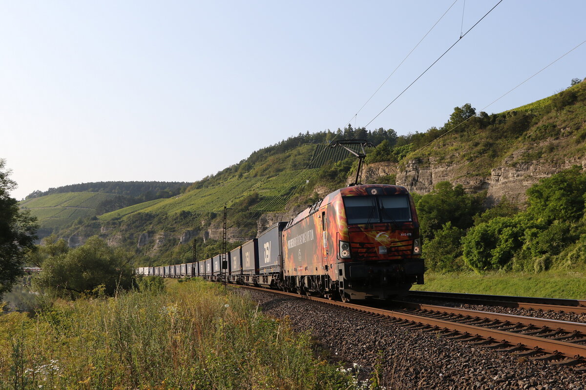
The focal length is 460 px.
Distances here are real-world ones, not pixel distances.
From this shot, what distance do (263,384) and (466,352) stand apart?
3.68 metres

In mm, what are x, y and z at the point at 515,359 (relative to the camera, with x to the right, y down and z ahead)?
(2956, 2184, 6172)

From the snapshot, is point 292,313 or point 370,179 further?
point 370,179

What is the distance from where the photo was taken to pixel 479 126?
190ft

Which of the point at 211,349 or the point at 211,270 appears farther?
the point at 211,270

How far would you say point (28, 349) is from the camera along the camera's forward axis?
237 inches

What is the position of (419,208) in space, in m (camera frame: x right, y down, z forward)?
(11.42, 1.21, 41.84)

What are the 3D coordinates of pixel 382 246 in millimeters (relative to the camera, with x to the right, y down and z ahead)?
(2517, 1469, 13117)

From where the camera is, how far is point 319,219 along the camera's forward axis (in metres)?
15.3

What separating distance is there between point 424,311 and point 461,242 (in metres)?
22.5

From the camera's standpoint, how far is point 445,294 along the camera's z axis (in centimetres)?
1644

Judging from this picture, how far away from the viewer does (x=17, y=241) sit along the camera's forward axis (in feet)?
105

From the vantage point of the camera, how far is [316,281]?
16.7 meters

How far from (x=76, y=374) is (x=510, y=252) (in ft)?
86.0

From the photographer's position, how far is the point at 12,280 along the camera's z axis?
1200 inches

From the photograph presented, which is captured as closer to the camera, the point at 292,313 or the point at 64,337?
the point at 64,337

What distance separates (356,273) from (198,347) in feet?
22.4

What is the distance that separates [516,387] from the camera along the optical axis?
16.7ft

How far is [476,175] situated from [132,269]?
3505cm

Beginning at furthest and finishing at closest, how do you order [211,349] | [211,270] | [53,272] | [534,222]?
1. [211,270]
2. [53,272]
3. [534,222]
4. [211,349]

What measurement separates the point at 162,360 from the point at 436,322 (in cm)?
584

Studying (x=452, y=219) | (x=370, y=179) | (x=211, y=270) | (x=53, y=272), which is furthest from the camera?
(x=370, y=179)

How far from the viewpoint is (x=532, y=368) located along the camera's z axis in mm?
5660
